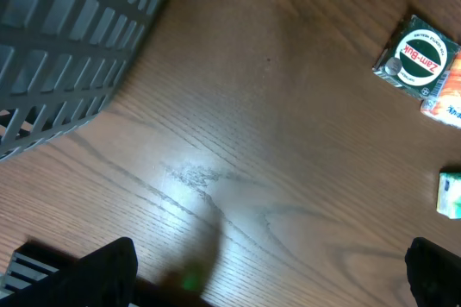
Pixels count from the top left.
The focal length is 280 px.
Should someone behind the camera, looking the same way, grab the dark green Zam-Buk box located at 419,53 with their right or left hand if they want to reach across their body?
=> left
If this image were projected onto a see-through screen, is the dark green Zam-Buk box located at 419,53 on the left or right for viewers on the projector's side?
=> right
